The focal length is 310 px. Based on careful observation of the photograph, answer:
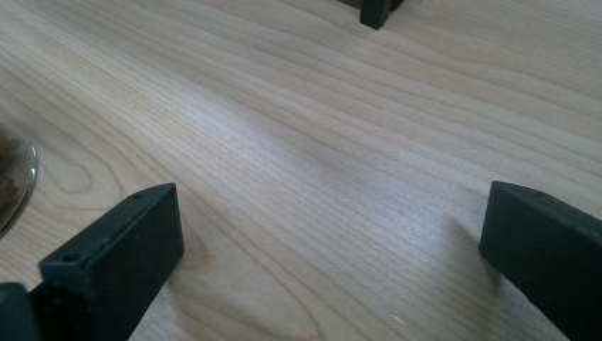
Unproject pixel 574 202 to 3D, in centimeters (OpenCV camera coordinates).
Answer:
(9.2, 1.1, 10.3)

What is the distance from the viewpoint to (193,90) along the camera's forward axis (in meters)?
0.12

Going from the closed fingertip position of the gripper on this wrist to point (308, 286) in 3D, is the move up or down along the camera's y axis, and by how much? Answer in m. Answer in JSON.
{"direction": "down", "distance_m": 0.028}

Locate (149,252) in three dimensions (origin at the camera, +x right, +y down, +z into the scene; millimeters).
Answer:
(-33, 18, 68)

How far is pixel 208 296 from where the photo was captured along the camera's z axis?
0.09 meters

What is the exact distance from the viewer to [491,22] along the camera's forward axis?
143mm

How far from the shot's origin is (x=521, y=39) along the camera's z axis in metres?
0.14

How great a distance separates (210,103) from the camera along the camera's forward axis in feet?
0.40

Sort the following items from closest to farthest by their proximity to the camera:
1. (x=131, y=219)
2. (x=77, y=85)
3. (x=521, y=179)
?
(x=131, y=219) → (x=521, y=179) → (x=77, y=85)

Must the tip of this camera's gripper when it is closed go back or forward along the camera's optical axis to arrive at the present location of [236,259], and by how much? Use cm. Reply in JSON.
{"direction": "back", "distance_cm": 1.8}

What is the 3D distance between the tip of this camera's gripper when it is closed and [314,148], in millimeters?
15

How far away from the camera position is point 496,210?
0.253ft

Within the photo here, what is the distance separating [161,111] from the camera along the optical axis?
0.12m

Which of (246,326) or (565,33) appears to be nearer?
(246,326)

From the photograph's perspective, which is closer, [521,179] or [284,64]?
[521,179]

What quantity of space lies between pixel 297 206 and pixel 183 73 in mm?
77

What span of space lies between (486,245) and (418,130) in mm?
47

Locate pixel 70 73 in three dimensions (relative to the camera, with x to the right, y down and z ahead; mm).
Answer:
(-98, -41, 130)

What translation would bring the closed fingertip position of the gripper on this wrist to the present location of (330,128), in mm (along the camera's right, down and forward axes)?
(2, -22, 4)

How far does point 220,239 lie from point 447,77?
0.11 metres

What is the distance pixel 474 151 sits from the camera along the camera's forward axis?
11.2 cm

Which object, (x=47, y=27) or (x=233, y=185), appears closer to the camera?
(x=233, y=185)

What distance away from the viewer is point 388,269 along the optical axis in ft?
0.31

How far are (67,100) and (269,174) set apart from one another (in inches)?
3.51

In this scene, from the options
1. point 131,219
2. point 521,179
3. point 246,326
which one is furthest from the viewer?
point 521,179

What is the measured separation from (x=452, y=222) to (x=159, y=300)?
0.305 ft
